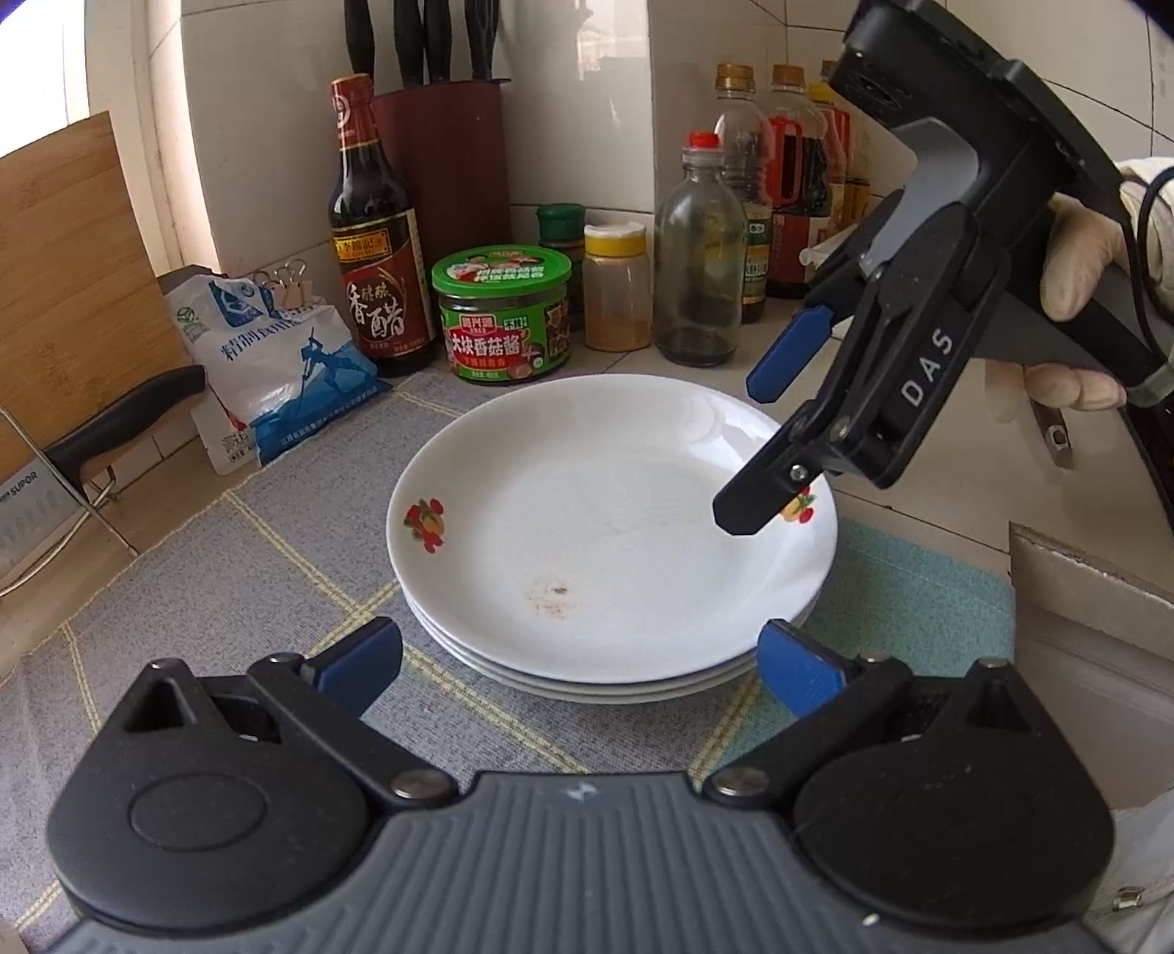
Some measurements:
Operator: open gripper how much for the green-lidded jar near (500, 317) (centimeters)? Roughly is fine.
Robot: Approximately 9 cm.
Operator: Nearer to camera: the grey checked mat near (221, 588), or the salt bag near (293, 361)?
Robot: The grey checked mat.
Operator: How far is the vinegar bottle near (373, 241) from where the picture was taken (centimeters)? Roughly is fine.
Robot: Approximately 35 cm.
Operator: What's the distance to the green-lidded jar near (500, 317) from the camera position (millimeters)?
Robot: Approximately 356 mm.
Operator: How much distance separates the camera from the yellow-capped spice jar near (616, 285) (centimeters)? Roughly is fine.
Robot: Approximately 40 cm.
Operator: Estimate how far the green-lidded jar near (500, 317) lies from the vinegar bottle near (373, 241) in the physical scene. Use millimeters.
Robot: Approximately 115 mm.
